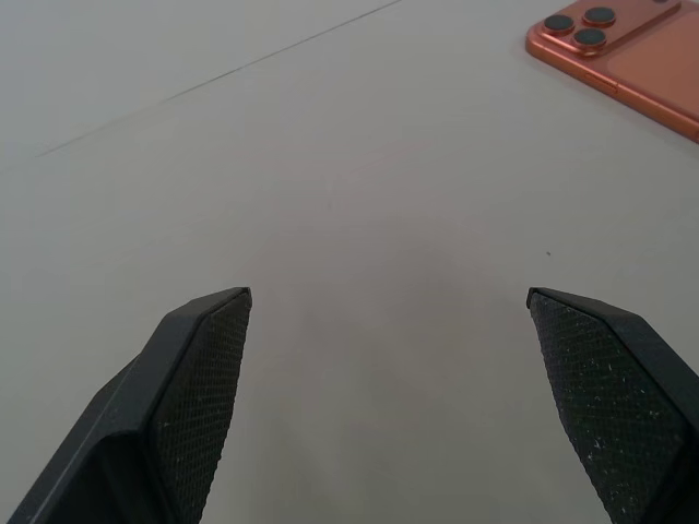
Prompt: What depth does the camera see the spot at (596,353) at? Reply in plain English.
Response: Looks like 7.5 cm.

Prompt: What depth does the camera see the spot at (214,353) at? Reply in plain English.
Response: Looks like 7.6 cm.

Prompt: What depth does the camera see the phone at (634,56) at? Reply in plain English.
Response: Looks like 20.1 cm.

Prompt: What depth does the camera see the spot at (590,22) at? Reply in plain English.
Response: Looks like 21.5 cm.

